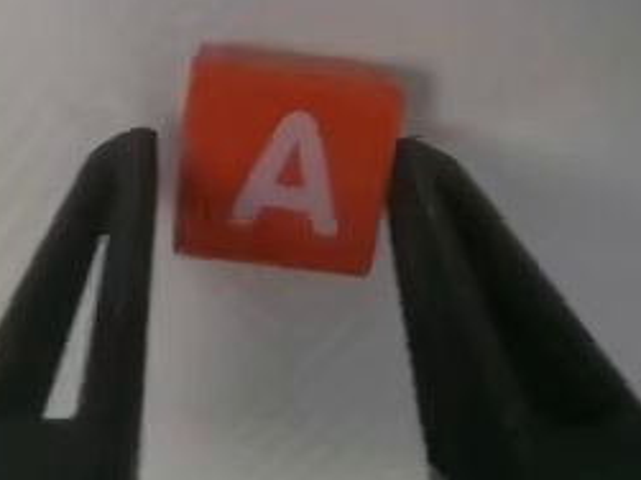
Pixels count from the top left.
In this image, the depth of the block located at (x=287, y=167) is roughly 119 mm.
The distance between the lens and pixel (x=195, y=100) is 115 mm.
The depth of pixel (x=190, y=432) minus the depth of pixel (x=215, y=190) comes out to 33 mm.
Looking through the camera, pixel (x=261, y=1) is about 124 mm away.
As for pixel (x=358, y=391) and pixel (x=34, y=185), the farther away is pixel (x=358, y=391).
Judging by eye, pixel (x=72, y=128) is 129 mm from the camera.
